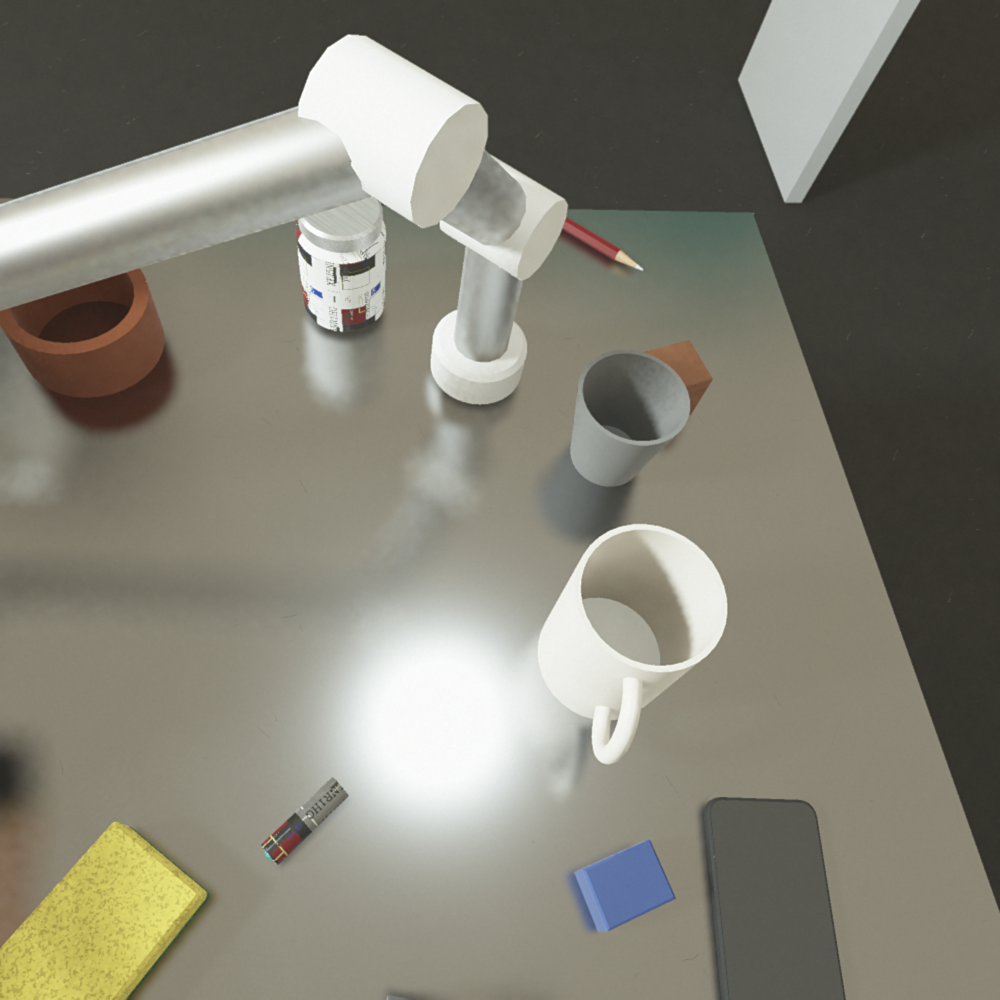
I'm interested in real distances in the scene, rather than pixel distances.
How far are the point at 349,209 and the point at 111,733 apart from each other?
35.5cm

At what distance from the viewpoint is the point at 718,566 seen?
1.852 feet

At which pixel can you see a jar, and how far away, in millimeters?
(343,264), 545 millimeters

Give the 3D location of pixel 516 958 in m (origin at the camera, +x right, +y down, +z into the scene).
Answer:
(0.009, 0.246, 0.438)

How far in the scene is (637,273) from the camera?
2.239 feet

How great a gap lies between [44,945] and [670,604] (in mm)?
369

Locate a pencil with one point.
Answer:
(597, 243)

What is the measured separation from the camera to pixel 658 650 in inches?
20.70

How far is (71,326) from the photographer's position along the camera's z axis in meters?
0.583

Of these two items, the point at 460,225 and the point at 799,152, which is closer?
the point at 460,225

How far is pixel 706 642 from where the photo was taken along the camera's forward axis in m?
0.432

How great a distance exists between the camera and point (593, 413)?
0.586 metres

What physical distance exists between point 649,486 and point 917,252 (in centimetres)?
144.3

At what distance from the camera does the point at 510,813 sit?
47.1 cm

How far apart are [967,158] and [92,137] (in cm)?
187.3

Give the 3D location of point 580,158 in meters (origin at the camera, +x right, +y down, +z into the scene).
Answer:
(0.167, -0.709, 1.695)

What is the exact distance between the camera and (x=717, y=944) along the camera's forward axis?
45.1 centimetres

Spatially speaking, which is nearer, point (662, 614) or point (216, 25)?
point (662, 614)

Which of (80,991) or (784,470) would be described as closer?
(80,991)
